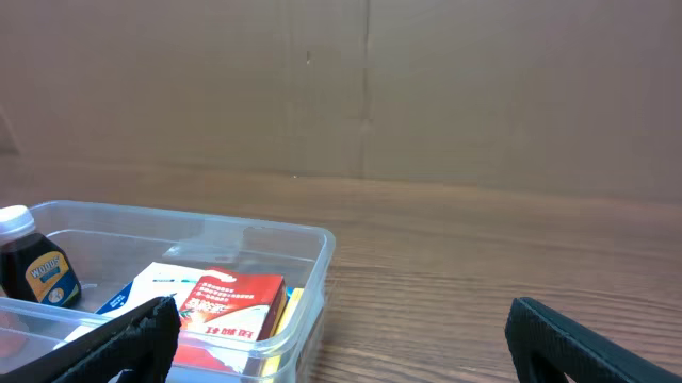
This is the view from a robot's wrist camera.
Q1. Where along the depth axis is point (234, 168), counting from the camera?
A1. 70.1 centimetres

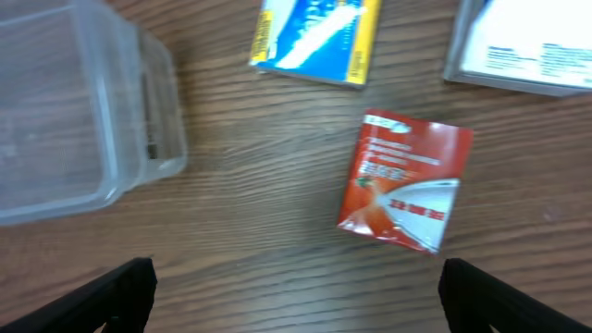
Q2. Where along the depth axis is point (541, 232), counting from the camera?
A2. 21.5 centimetres

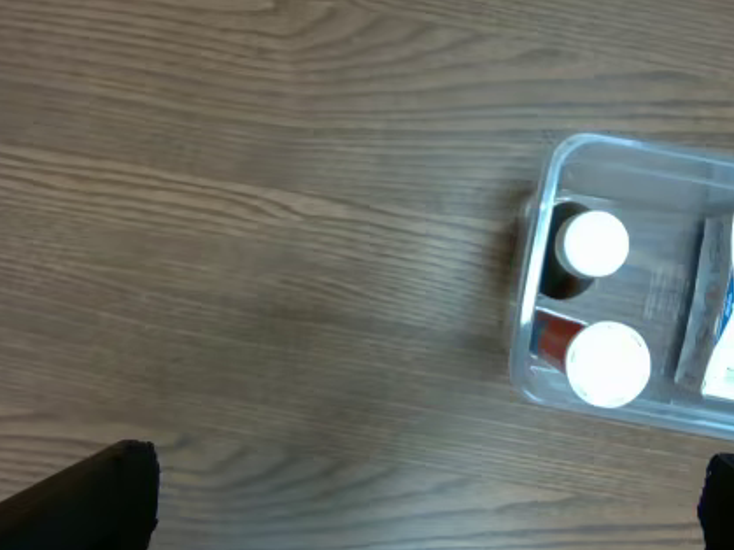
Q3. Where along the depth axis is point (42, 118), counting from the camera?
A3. 37.8 centimetres

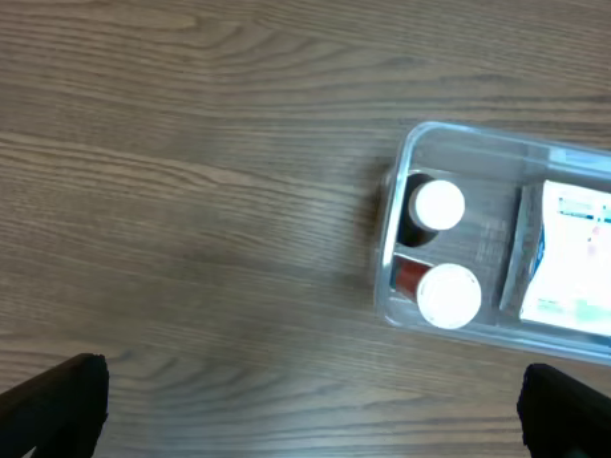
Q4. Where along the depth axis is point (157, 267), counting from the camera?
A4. 36.0 centimetres

